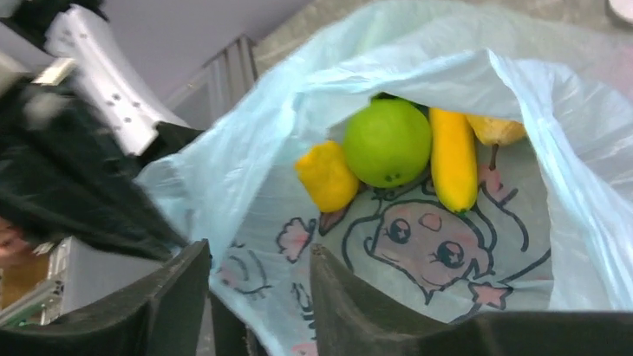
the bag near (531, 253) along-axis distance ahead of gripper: 68 millimeters
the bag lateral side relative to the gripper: right
